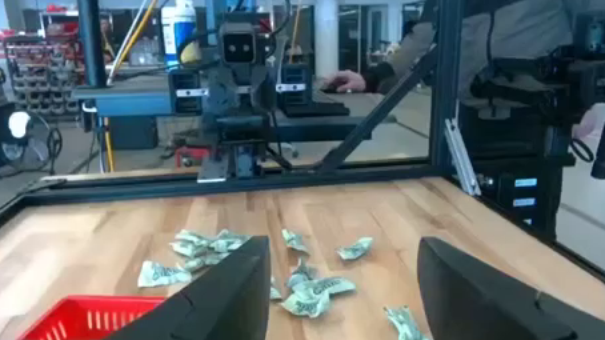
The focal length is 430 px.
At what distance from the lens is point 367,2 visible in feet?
10.459

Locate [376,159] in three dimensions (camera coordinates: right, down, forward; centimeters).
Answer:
(11.5, -1.6, 67.2)

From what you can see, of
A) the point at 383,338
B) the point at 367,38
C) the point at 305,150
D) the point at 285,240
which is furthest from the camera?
the point at 367,38

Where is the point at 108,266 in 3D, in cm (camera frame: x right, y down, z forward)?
(-18.5, 9.1, 40.9)

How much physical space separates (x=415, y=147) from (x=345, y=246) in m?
0.373

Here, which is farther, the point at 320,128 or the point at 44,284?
the point at 320,128

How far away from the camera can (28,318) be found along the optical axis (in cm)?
34.0

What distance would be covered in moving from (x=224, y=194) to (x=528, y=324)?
0.515 m

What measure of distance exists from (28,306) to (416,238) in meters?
0.362

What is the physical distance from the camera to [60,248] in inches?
17.23

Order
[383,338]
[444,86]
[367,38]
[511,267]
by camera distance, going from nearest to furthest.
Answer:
[383,338] < [511,267] < [444,86] < [367,38]

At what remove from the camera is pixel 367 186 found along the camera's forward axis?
1.909ft

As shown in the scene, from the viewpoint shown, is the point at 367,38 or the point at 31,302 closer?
the point at 31,302

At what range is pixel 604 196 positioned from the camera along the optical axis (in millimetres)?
2114

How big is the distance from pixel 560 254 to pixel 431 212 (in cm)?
13.7

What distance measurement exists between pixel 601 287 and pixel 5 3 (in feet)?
13.371

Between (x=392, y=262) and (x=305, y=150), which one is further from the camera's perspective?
(x=305, y=150)

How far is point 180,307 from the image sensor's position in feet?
0.224

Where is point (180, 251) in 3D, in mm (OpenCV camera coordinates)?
(-122, 81, 430)

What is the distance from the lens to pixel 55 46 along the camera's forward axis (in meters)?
3.245

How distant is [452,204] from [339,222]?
148 mm

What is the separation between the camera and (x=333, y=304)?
1.162 feet

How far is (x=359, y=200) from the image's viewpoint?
53.5 cm
